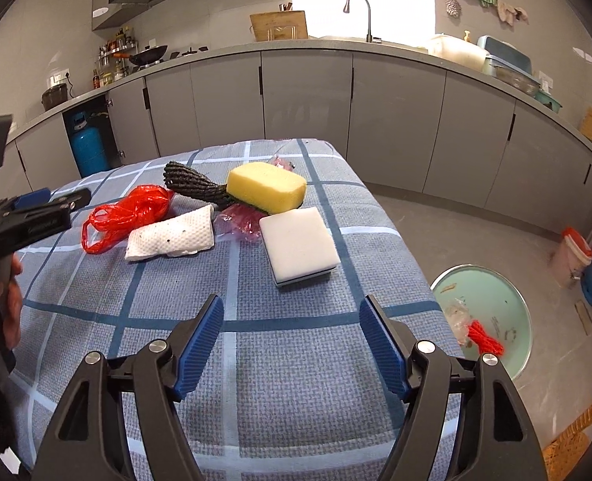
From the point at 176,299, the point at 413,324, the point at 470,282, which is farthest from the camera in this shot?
the point at 470,282

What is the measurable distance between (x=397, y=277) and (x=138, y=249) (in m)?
0.26

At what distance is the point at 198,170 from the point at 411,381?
403 millimetres

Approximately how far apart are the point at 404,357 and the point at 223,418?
11.9 cm

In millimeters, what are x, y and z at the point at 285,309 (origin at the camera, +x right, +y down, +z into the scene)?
(-8, 54, 186)

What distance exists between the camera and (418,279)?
0.20m

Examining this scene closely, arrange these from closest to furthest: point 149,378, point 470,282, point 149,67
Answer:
point 149,378 < point 470,282 < point 149,67

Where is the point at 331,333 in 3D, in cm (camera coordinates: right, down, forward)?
(2.6, 6.9, 16.9)

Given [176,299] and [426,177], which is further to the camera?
[426,177]

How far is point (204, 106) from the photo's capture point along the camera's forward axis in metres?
1.12

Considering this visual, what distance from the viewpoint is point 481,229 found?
3.375 ft

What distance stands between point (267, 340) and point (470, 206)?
136.3 cm

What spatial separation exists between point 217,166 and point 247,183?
7.88 inches

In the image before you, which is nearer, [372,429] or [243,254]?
[372,429]

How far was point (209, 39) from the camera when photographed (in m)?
1.25

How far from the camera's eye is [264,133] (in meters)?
1.16

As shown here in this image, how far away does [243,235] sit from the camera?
23.9 cm

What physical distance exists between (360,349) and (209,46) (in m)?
2.03

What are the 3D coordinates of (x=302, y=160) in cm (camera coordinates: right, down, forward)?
(1.1, -13.6, 39.3)

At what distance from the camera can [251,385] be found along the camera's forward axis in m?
0.14

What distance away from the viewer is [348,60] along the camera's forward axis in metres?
0.81

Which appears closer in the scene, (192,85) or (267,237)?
(267,237)

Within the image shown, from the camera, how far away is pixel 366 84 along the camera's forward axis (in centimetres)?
86.7
